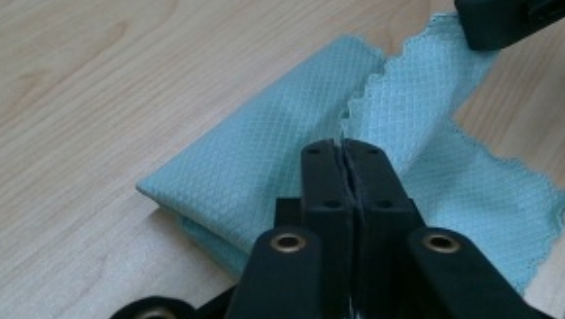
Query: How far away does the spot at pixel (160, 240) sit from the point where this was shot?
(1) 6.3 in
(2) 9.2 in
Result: (1) 6.3 in
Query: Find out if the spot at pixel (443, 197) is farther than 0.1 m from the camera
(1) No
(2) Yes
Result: (2) Yes
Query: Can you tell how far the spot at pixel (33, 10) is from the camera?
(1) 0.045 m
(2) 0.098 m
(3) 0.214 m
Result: (3) 0.214 m
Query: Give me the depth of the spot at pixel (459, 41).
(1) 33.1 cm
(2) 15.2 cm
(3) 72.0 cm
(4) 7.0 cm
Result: (2) 15.2 cm
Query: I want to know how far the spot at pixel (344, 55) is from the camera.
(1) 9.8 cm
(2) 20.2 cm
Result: (2) 20.2 cm
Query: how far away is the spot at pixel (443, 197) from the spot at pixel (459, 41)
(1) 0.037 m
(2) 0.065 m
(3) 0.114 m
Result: (2) 0.065 m
